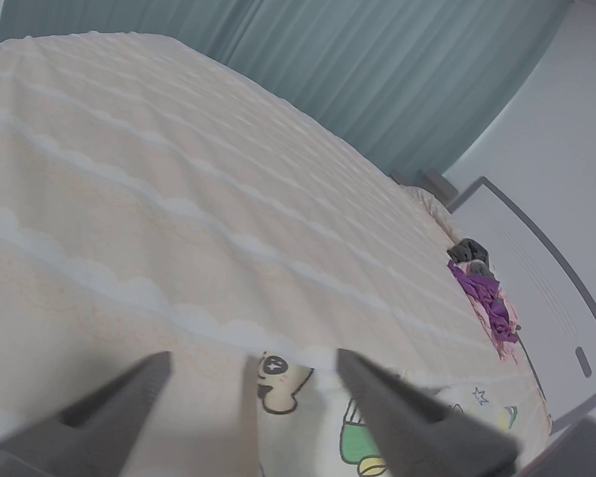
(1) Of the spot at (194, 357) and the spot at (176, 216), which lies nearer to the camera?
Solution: spot at (194, 357)
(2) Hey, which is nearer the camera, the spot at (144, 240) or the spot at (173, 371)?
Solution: spot at (173, 371)
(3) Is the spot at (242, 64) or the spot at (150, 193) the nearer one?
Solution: spot at (150, 193)
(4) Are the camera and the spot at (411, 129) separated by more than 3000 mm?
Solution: No
